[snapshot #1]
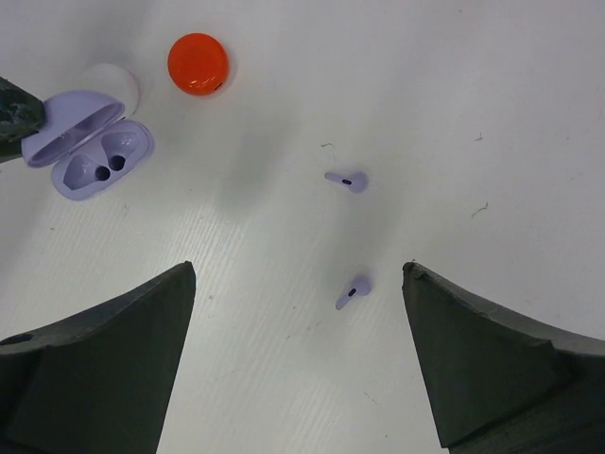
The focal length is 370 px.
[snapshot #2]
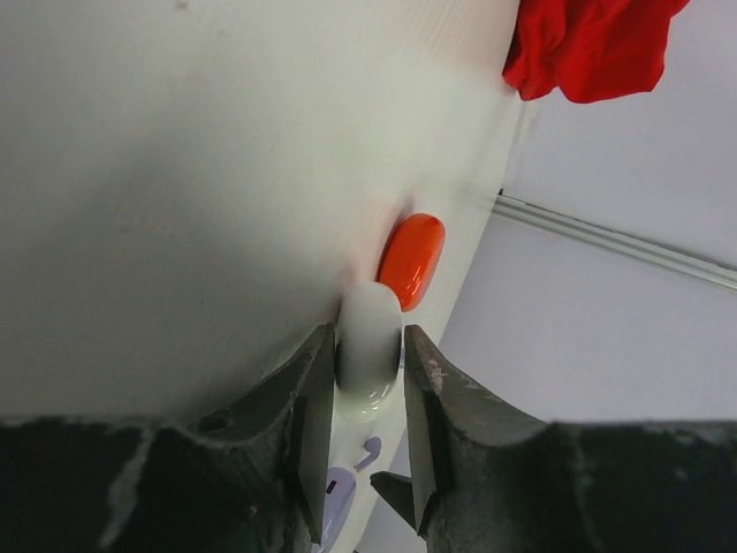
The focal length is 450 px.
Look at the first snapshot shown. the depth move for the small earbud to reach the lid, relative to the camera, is closer
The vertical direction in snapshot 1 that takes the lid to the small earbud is down.
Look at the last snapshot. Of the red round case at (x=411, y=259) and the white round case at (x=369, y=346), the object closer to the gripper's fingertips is the white round case.
